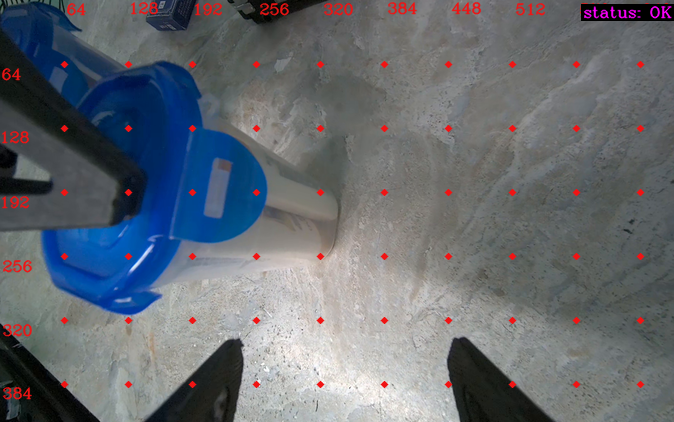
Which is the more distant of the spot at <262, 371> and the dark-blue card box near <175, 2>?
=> the dark-blue card box near <175, 2>
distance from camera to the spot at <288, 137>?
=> 9.9 inches
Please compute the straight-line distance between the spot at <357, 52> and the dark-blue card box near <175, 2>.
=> 10.5 inches
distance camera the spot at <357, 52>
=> 9.3 inches
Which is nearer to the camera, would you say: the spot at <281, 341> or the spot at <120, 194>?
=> the spot at <120, 194>
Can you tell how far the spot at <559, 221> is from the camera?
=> 6.5 inches
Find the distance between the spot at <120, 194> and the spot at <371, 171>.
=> 6.8 inches
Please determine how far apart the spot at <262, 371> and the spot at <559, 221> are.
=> 9.8 inches
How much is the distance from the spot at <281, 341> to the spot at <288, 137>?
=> 6.8 inches
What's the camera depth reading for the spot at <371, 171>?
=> 8.5 inches
